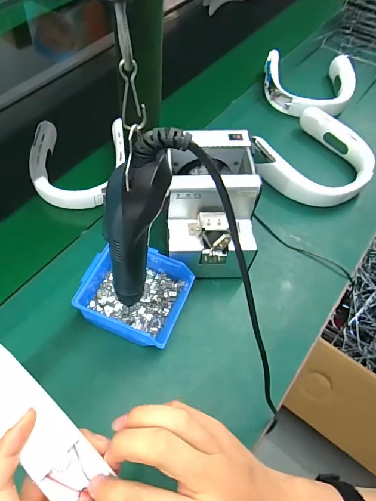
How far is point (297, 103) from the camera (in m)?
0.773
